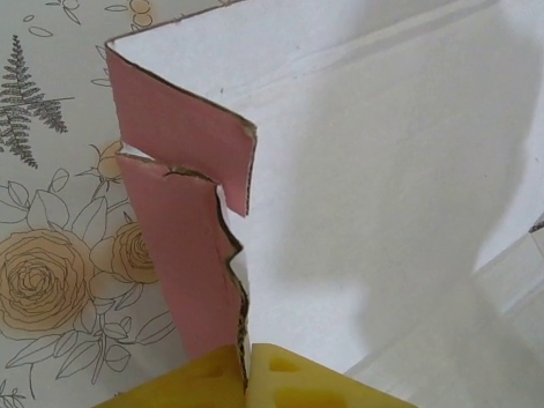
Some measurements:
Input: What's the depth of the surface at (535, 104) in this frame? Use a full sentence.
Output: Measured from the camera, the surface at (535, 104) is 20.4 cm away.
Input: What's the depth of the surface at (222, 375) in this frame? Use a full sentence.
Output: Measured from the camera, the surface at (222, 375) is 7.8 cm away.
Input: What's the depth of the surface at (75, 217) in this frame? Use a full sentence.
Output: Measured from the camera, the surface at (75, 217) is 17.3 cm away.
Input: What's the depth of the surface at (402, 350) in this frame? Use a full sentence.
Output: Measured from the camera, the surface at (402, 350) is 20.3 cm away.
Input: What's the depth of the surface at (377, 106) in this frame? Use a full sentence.
Output: Measured from the camera, the surface at (377, 106) is 15.6 cm away.
Input: What's the depth of the surface at (320, 135) in this frame? Use a full sentence.
Output: Measured from the camera, the surface at (320, 135) is 14.8 cm away.
Input: How far off is the surface at (154, 12) from whoever took this picture? Use a full sentence.
Output: The scene depth at the surface at (154, 12) is 21.4 cm.
